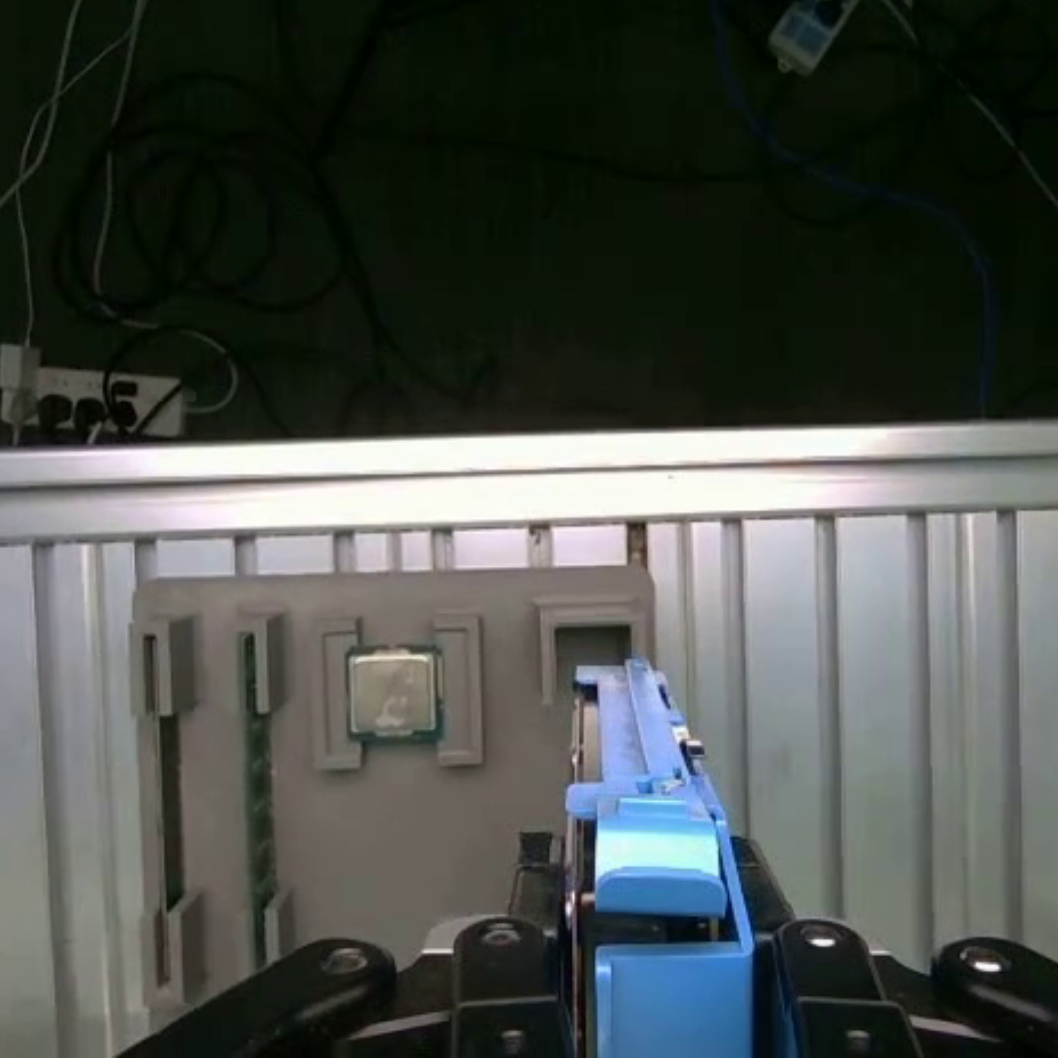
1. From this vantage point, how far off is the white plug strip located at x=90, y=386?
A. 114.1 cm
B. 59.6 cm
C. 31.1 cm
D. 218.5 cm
A. 114.1 cm
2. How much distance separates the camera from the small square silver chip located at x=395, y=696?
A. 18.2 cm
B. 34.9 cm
B. 34.9 cm
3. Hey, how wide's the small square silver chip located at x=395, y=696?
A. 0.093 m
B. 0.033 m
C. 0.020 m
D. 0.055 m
B. 0.033 m
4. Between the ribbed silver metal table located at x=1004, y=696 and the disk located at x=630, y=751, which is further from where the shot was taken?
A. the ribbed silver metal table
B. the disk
A. the ribbed silver metal table
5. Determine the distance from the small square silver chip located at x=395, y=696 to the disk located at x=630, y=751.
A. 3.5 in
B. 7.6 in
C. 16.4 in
B. 7.6 in
